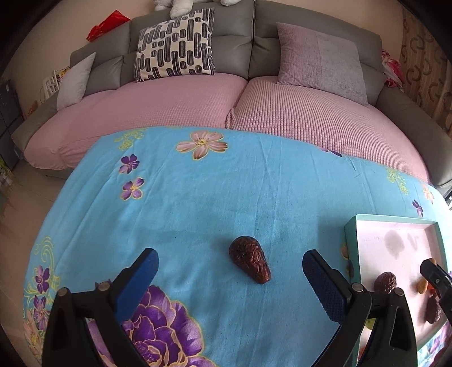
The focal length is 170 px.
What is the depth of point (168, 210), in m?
0.21
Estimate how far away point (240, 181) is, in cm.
24.2
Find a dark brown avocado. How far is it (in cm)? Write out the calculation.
Position in the image: (250, 263)
Edges: (239, 268), (264, 252)
Apparent size = sqrt((264 - 239)^2 + (268 - 252)^2) = 30 px
True size: about 3.0 cm
Depth = focal length * true size / apparent size = 170 * 3.0 / 30 = 17.0 cm
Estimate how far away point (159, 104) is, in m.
0.42
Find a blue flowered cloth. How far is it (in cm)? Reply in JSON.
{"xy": [214, 197], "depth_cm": 22.6}
